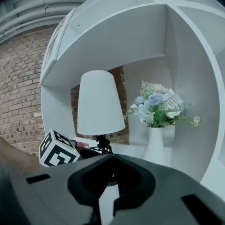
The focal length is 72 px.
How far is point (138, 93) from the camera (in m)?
0.722
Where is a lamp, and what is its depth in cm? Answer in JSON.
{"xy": [100, 104], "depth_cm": 16.6}
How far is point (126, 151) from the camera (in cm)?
35.6
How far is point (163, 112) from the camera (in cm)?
13.9
